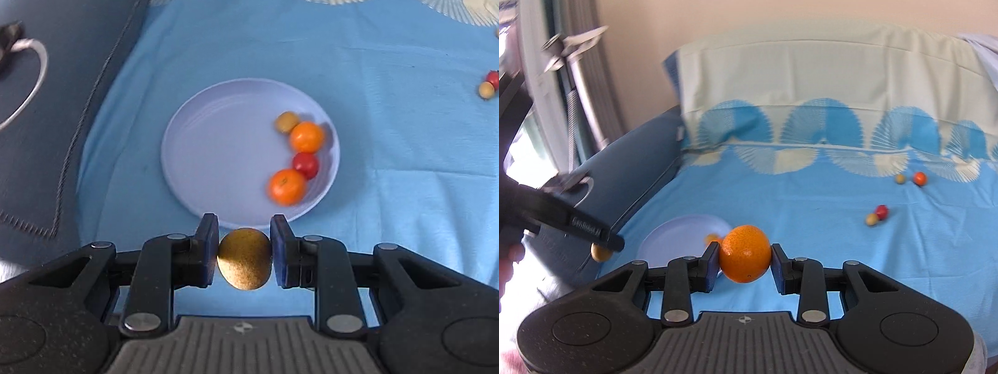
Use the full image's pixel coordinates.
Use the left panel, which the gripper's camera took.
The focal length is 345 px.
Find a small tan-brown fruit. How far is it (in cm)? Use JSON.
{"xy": [243, 265], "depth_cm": 12.0}
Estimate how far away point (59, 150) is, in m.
0.333
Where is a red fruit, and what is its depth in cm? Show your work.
Pixel: (305, 164)
Opposite edges: (295, 154), (317, 172)
Size in pixels = √((317 - 295)² + (172 - 154)²) = 28 px
Real size ≈ 3.0 cm
Depth = focal length · real size / size in pixels = 345 · 3.0 / 28 = 37.0 cm
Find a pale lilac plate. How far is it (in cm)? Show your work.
Pixel: (205, 149)
Opposite edges: (160, 149), (340, 157)
Size in pixels = √((340 - 160)² + (157 - 149)²) = 180 px
Real size ≈ 19.5 cm
Depth = focal length · real size / size in pixels = 345 · 19.5 / 180 = 37.4 cm
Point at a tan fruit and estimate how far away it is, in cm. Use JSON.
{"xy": [286, 121], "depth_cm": 39.0}
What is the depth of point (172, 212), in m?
0.353
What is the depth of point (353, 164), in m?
0.380
